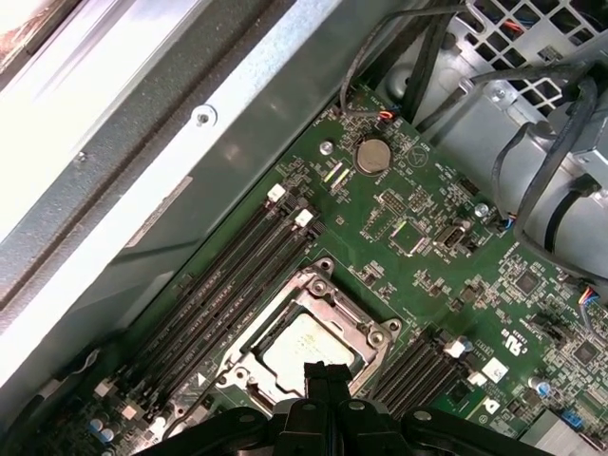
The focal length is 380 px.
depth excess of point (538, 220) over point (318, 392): 11.3 centimeters
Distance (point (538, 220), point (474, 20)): 12.8 centimeters
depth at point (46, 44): 23.8 centimeters
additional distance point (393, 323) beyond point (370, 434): 13.5 centimeters
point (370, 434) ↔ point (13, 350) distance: 8.3 centimeters
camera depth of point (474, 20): 20.9 centimeters
